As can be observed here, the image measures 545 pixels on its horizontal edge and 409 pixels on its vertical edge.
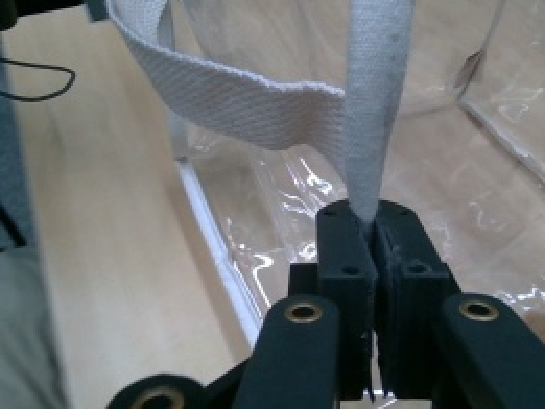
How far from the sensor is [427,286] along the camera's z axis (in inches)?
2.96

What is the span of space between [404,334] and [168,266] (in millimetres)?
228

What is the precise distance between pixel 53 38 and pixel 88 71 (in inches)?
2.73

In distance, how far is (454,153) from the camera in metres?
0.34

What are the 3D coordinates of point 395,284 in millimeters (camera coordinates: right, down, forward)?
(22, 14, 78)

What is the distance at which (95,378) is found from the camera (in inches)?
9.72

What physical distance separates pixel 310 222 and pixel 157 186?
0.11m

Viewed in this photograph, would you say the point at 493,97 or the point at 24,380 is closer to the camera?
the point at 24,380

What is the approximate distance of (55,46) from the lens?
0.44 m

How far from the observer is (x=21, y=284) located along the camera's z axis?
372 millimetres

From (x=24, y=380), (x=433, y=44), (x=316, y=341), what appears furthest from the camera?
(x=433, y=44)

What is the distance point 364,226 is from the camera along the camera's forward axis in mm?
104

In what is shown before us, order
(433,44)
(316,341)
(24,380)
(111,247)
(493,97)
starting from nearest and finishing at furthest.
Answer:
(316,341)
(111,247)
(24,380)
(493,97)
(433,44)

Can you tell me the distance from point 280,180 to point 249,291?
0.288ft

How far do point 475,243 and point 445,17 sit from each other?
290mm

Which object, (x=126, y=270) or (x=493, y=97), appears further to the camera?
(x=493, y=97)

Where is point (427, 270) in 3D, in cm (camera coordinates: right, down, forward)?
(2.7, 1.2, 7.7)

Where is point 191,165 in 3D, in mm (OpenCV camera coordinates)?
(-57, -28, 335)

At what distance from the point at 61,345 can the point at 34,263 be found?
0.15m

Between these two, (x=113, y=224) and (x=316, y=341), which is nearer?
(x=316, y=341)

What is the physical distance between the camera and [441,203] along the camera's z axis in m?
0.31

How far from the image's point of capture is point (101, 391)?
24.3 cm

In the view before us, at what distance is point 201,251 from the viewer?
0.964 ft
